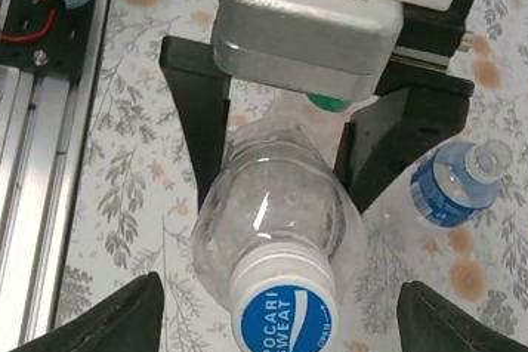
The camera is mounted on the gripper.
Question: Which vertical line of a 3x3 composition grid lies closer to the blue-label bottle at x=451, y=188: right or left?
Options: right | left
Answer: right

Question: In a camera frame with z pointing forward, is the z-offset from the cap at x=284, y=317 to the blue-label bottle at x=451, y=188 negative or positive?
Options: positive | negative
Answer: positive

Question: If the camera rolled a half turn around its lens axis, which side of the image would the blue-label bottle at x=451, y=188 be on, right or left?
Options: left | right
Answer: left

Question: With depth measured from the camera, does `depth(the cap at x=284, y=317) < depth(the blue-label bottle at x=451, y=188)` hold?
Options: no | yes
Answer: yes

